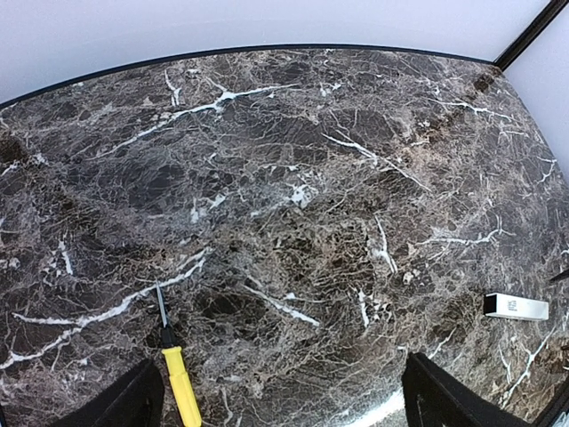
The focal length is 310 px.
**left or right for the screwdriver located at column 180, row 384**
left

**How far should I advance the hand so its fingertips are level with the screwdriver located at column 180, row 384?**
3.5 inches

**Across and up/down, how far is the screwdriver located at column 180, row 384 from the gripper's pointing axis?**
left 3.5 inches / down 5.8 inches

